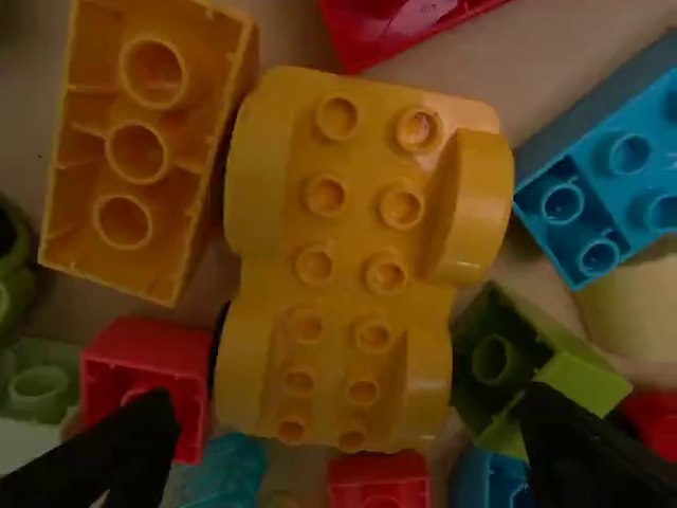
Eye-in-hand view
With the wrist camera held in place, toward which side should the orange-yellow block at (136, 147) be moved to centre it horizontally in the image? right
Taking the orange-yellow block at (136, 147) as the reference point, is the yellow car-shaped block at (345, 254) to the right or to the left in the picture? right
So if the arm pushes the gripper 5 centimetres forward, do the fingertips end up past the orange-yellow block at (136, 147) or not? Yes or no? yes
